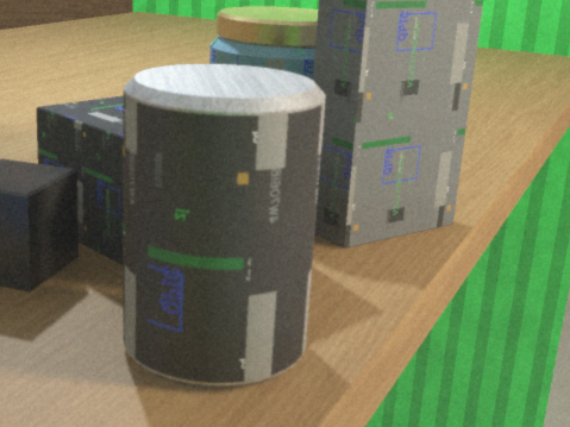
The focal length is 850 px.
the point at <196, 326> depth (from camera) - 30.2 cm
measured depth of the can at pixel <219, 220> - 28.9 cm
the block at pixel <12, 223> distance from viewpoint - 37.1 cm
